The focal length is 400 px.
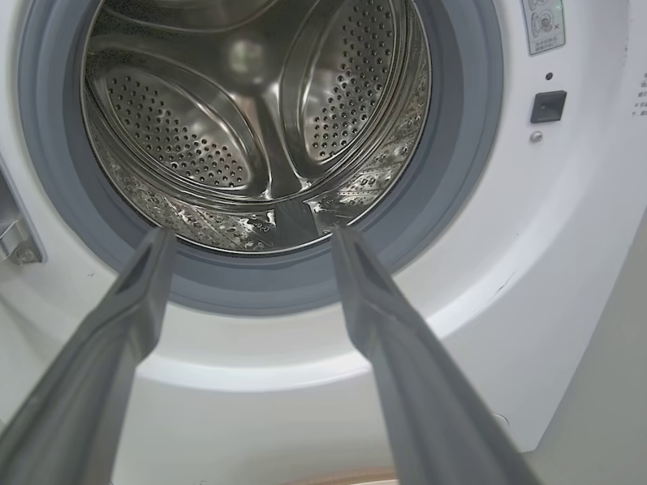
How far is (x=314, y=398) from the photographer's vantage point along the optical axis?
0.426 metres

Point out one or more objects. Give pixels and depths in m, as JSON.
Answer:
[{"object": "drum", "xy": [256, 96], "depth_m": 0.695}]

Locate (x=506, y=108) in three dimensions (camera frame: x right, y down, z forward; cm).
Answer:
(13.1, -9.8, 30.6)

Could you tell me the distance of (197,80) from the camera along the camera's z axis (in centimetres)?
65.2

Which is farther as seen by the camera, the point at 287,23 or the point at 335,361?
the point at 287,23

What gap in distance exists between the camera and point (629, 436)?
1.981ft

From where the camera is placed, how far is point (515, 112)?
0.307 m

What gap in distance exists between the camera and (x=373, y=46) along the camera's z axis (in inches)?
27.13

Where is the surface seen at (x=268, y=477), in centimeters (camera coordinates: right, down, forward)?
(-6.9, 28.8, 50.4)

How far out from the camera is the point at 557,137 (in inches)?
12.71

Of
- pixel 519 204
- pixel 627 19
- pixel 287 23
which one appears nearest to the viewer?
pixel 627 19

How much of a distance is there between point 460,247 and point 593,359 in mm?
490

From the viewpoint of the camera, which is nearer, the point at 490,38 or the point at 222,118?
the point at 490,38

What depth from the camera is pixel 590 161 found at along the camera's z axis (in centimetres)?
32.2

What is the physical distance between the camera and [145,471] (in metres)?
0.461

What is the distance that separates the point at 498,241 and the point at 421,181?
3.32 inches

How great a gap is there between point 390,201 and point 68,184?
11.01 inches

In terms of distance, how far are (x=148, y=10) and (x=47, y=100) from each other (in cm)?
43.5
